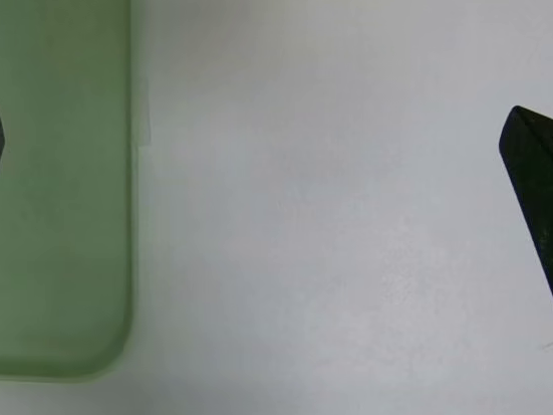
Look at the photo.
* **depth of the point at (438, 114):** 310 millimetres
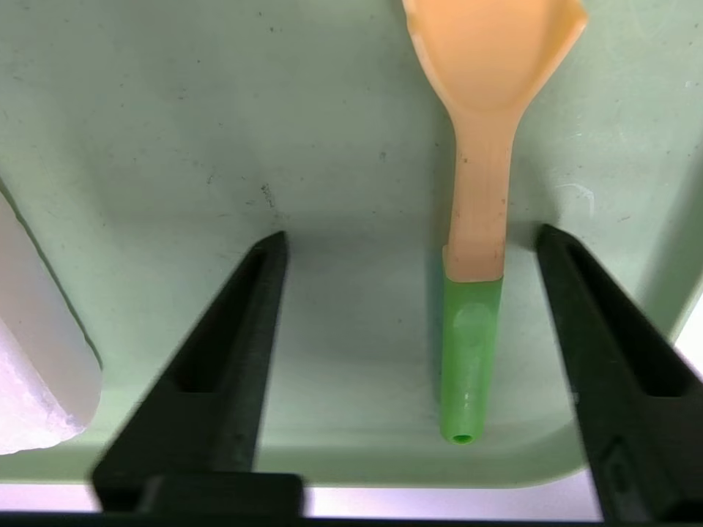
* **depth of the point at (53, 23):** 98 millimetres
